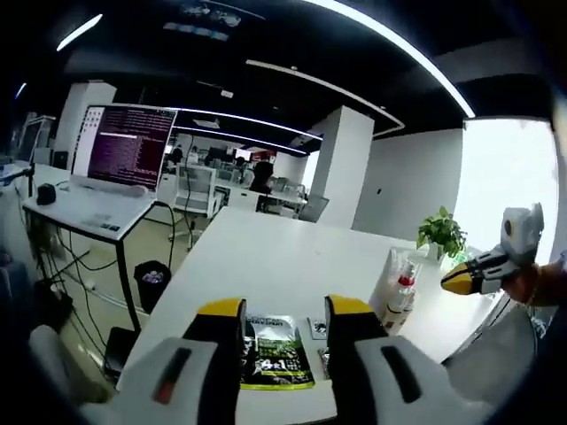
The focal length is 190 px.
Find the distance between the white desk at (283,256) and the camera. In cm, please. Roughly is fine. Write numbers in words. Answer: Sixty-three centimetres.
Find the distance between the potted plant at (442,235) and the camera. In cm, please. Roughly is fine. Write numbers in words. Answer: Eighty-seven centimetres.
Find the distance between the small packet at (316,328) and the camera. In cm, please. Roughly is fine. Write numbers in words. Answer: Thirty centimetres.
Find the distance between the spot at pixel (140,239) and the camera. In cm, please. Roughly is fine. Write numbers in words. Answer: One hundred seventy-five centimetres.
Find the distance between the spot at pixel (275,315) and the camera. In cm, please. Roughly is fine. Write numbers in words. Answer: Thirty-two centimetres.
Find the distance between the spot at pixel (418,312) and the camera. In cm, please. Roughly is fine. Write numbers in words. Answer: Thirty-seven centimetres.
